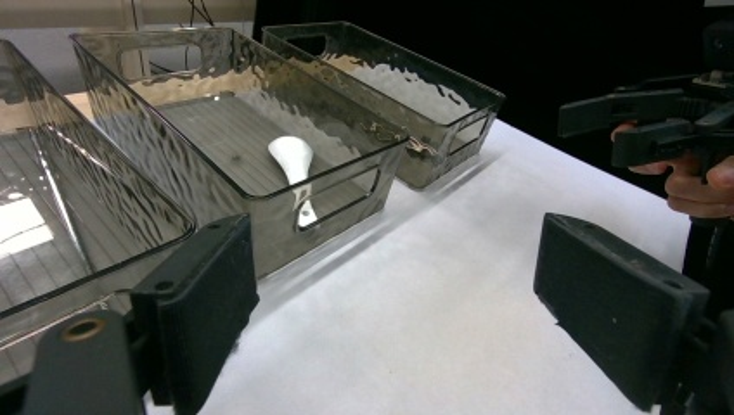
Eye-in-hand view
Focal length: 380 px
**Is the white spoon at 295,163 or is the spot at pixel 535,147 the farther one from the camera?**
spot at pixel 535,147

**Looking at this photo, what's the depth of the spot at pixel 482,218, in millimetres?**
371

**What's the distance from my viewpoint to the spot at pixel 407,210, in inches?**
14.0

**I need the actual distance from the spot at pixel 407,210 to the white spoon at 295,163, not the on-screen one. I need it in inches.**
4.5

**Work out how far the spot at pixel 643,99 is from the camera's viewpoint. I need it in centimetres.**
28.1

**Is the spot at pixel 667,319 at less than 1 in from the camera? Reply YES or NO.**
NO

